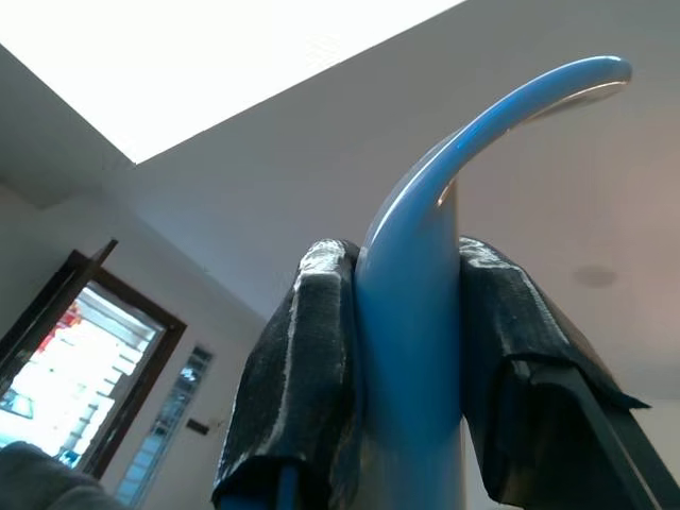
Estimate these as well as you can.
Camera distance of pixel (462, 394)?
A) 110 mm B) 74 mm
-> B
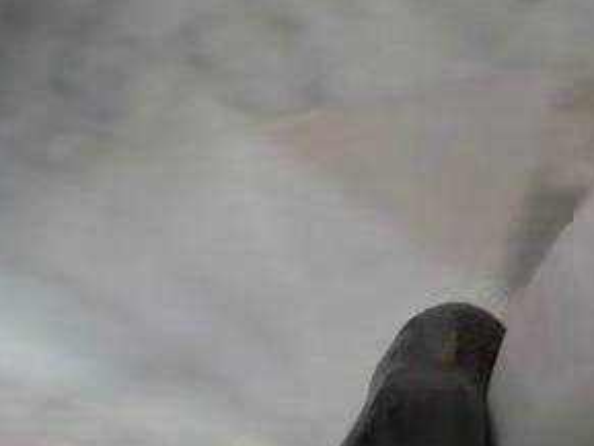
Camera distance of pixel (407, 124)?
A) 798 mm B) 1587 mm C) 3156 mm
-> A
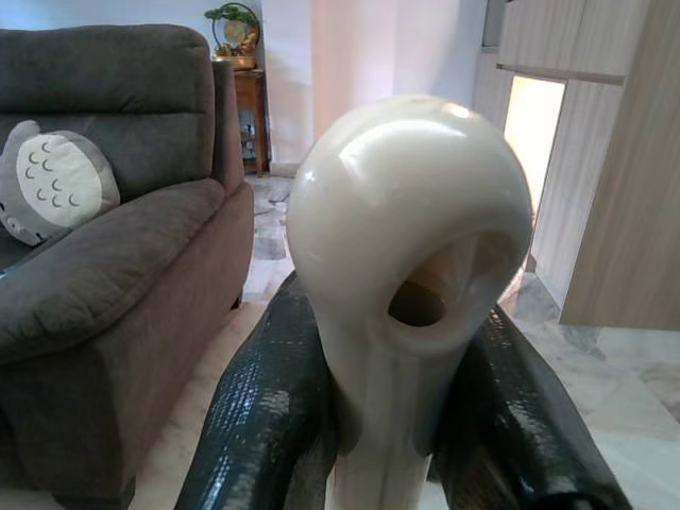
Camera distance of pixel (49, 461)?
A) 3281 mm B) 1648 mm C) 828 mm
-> C
